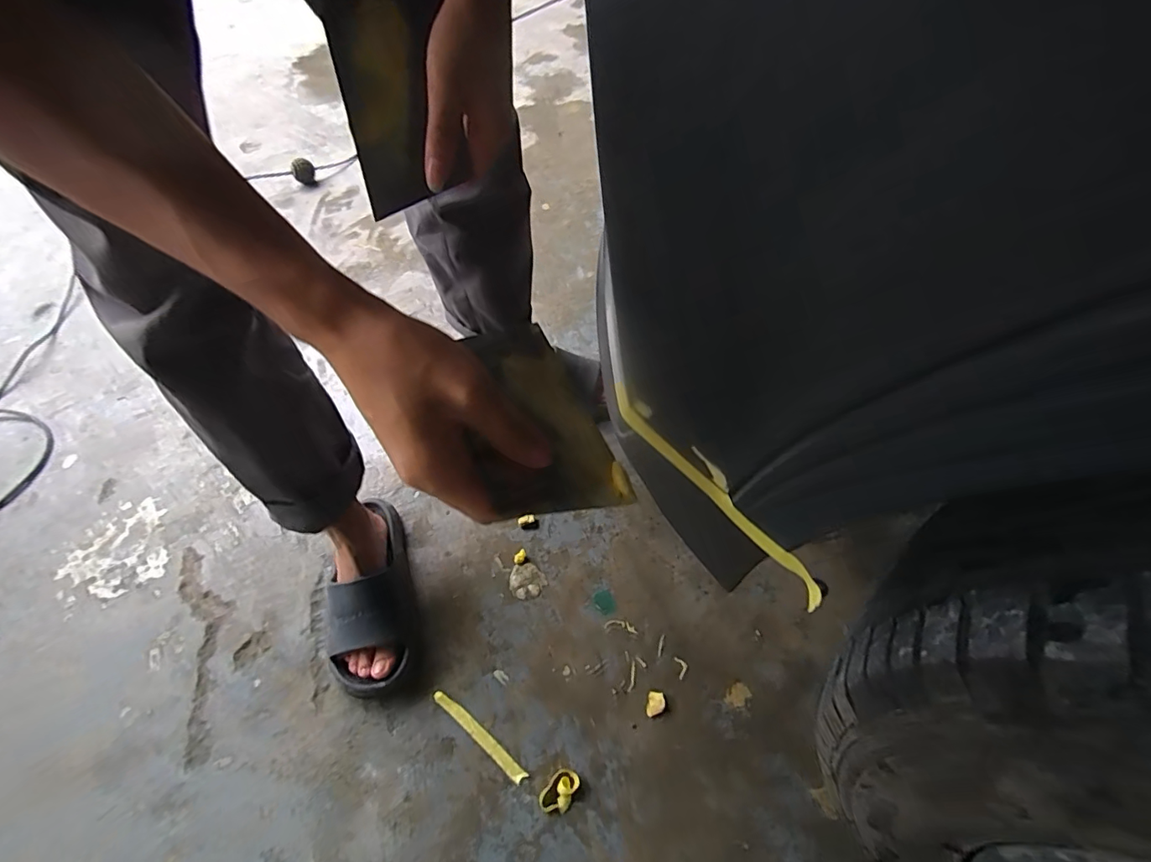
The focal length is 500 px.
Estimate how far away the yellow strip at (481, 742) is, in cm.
59.4
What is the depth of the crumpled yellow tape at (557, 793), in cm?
55.5
